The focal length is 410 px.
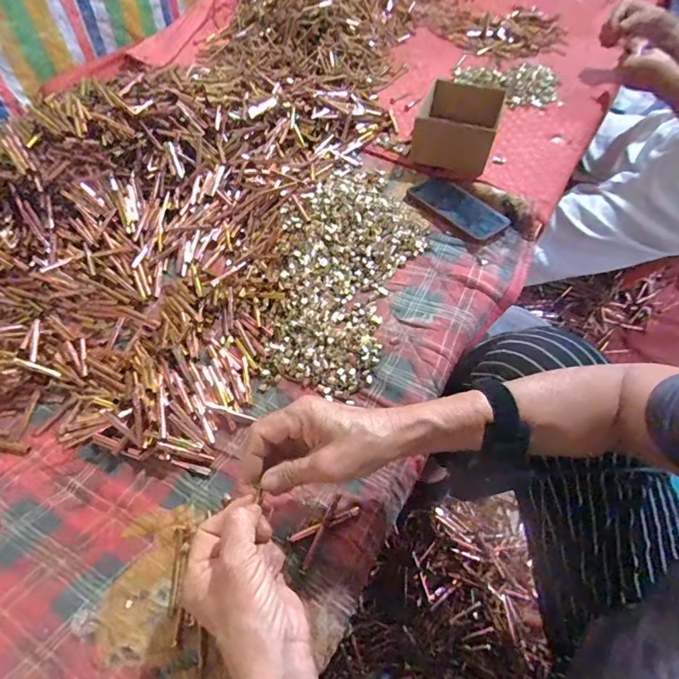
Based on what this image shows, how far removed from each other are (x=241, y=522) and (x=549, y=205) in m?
0.665

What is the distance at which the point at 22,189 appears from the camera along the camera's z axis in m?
0.567

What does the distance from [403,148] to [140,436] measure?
2.043 ft

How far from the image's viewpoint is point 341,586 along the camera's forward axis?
1.219ft

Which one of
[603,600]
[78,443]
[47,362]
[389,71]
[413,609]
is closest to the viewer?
[603,600]

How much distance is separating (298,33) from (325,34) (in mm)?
57

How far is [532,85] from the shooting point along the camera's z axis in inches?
34.05

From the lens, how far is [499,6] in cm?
119.3

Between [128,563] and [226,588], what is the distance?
18.1 centimetres

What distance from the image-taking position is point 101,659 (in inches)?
13.46

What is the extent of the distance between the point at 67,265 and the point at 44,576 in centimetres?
39.1

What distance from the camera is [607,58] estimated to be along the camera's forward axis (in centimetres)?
99.5

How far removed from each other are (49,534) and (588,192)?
3.753ft

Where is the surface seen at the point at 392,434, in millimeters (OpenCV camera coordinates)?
(40, 72, 313)

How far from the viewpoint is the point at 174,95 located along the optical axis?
649 millimetres

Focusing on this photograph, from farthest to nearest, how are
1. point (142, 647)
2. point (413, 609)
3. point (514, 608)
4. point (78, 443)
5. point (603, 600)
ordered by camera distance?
point (514, 608) → point (413, 609) → point (78, 443) → point (603, 600) → point (142, 647)

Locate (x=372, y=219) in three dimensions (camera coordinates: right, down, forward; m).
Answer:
(0.047, -0.172, 0.589)

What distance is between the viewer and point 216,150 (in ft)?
2.173

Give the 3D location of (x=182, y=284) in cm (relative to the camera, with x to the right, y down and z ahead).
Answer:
(-21.3, -7.5, 55.7)

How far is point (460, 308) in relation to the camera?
0.527 meters

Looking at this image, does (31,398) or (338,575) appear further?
(31,398)

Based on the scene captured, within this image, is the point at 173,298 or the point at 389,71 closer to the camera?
the point at 173,298

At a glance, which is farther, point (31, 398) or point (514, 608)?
point (514, 608)
